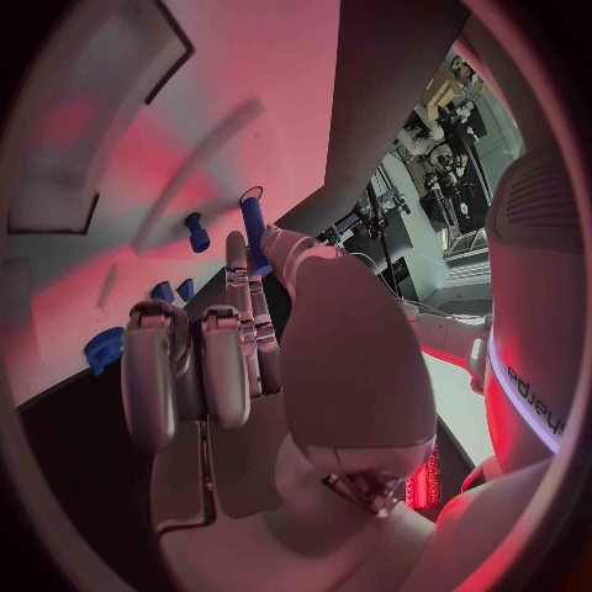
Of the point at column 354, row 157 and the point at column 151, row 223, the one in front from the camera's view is the point at column 151, row 223.
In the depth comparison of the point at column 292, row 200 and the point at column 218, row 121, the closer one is the point at column 218, row 121.
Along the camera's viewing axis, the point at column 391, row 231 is 1.284 m out.
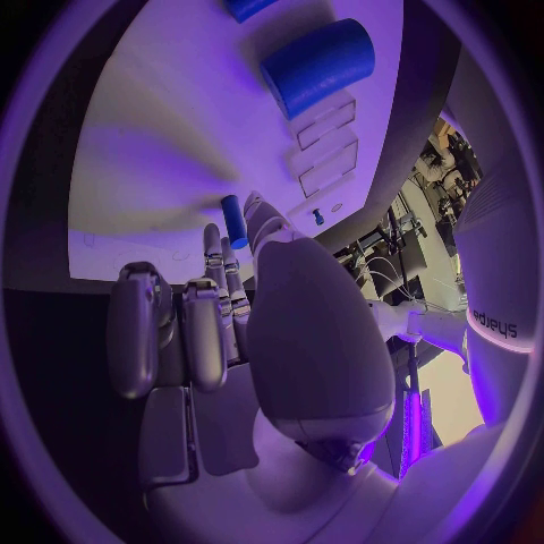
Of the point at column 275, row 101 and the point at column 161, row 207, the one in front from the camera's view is the point at column 275, row 101.
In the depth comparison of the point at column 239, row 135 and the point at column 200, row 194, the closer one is the point at column 239, row 135.
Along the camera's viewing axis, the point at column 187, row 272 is 0.239 m out.
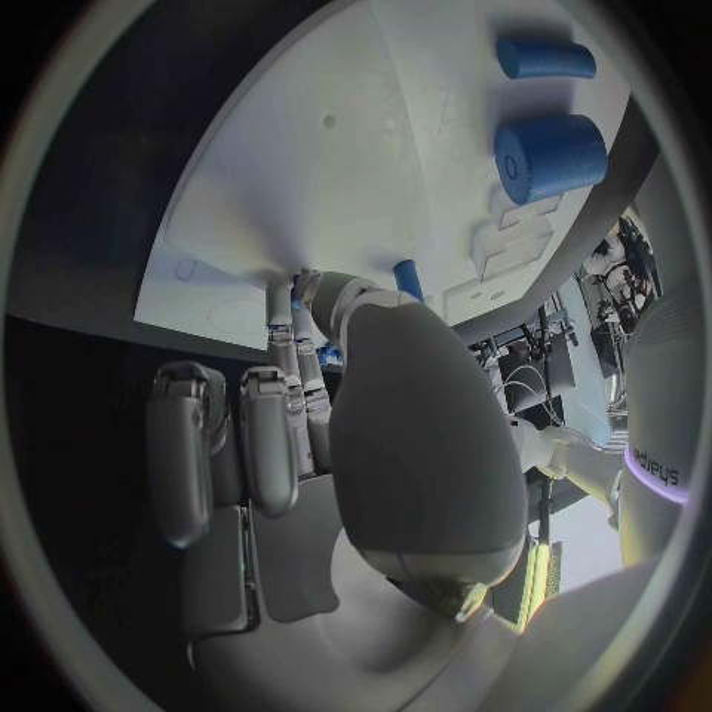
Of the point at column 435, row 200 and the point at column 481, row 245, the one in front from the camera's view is the point at column 435, row 200.
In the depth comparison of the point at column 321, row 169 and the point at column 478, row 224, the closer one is the point at column 321, row 169.
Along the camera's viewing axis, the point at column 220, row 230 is 0.080 m out.
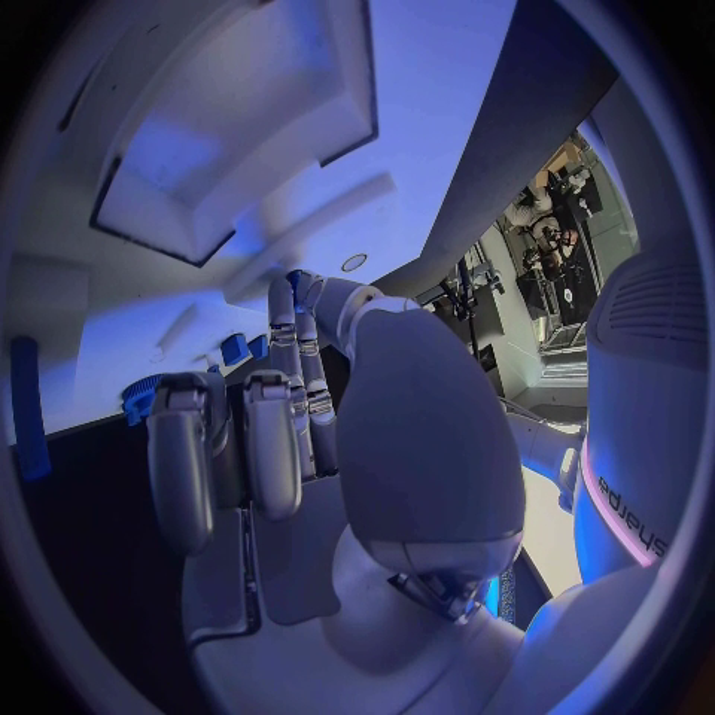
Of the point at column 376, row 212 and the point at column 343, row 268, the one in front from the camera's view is the point at column 376, row 212.
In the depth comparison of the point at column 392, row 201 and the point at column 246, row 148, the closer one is the point at column 246, row 148.
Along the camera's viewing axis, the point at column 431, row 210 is 0.148 m out.
